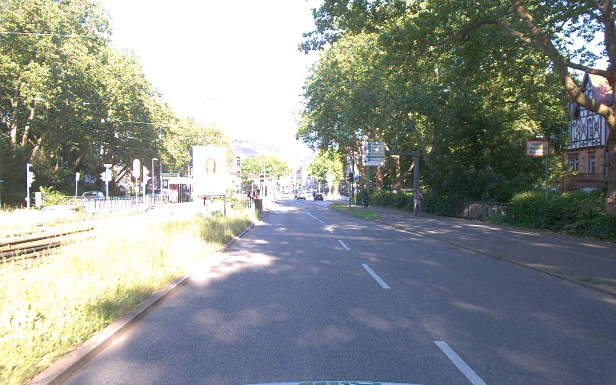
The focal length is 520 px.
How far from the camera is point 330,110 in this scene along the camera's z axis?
54.9m

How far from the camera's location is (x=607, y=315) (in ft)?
22.8

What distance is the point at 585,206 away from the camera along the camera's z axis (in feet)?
57.5

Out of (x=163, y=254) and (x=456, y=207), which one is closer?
(x=163, y=254)

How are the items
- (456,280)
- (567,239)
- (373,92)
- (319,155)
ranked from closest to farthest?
(456,280), (567,239), (373,92), (319,155)

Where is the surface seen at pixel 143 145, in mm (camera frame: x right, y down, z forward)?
(-24646, -6049, 75283)

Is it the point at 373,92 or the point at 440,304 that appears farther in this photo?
the point at 373,92

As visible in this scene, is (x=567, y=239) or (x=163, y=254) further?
(x=567, y=239)

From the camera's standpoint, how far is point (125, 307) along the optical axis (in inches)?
239

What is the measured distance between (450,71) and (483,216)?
9657mm

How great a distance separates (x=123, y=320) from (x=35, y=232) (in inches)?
662

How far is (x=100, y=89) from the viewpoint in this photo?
51.8m

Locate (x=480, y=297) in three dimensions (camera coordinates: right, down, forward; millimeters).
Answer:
(2547, 1574, 7886)

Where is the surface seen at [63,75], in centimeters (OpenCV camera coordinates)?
(-1942, -840, 4021)

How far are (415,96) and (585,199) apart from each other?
1109 centimetres

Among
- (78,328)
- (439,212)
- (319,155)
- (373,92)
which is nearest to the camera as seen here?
(78,328)

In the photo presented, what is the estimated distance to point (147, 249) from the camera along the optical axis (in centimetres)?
931

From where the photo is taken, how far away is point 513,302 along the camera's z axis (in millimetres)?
7602

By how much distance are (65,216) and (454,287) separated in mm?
22697

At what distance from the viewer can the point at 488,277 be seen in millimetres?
9969

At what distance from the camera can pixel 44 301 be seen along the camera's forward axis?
20.6 ft

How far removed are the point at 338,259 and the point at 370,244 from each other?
401cm

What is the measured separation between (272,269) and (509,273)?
4.80 meters
